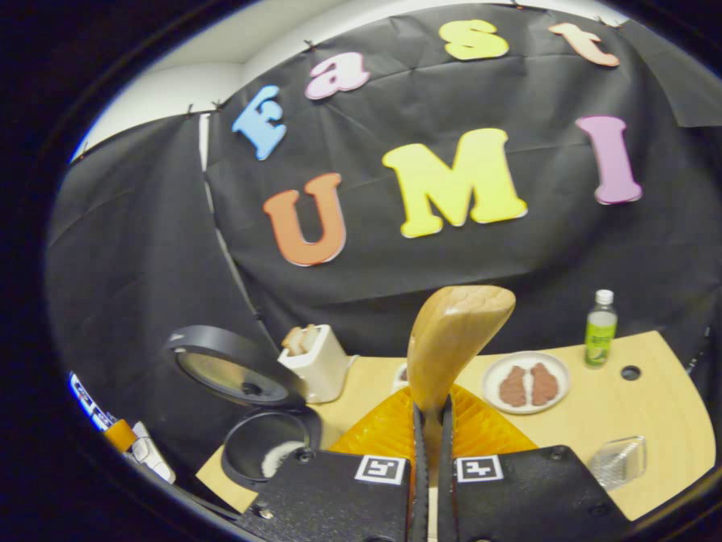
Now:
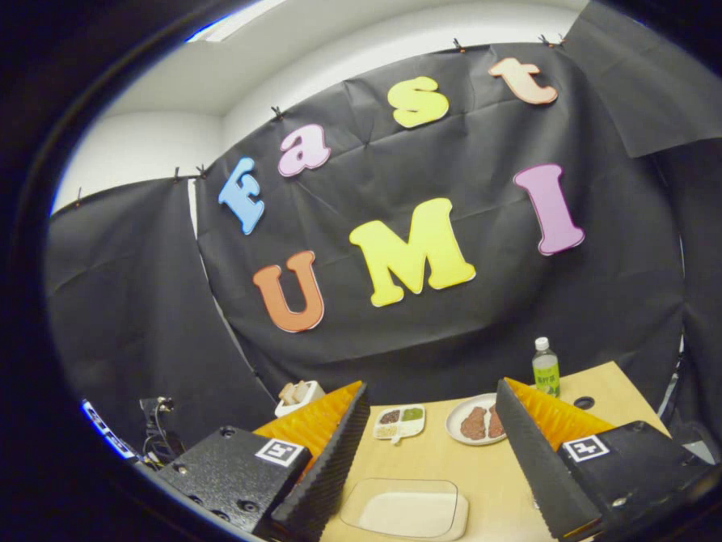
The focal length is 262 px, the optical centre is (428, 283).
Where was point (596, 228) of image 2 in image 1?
[650, 191]
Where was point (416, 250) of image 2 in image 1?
[462, 178]
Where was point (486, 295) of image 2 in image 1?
[534, 236]
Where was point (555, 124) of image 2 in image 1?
[617, 85]
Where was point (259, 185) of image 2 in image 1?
[282, 110]
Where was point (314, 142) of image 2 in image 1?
[350, 67]
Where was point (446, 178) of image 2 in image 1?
[502, 110]
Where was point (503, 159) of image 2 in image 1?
[563, 104]
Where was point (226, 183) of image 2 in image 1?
[244, 111]
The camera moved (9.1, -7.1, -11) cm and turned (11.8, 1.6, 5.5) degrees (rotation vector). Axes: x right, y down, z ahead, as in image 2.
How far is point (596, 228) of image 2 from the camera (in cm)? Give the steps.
Match in image 1: (650, 191)
Lens distortion: too large to triangulate
Estimated depth ≈ 74.5 cm
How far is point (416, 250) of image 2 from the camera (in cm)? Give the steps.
Match in image 1: (462, 178)
Lens distortion: too large to triangulate
Estimated depth ≈ 87.6 cm
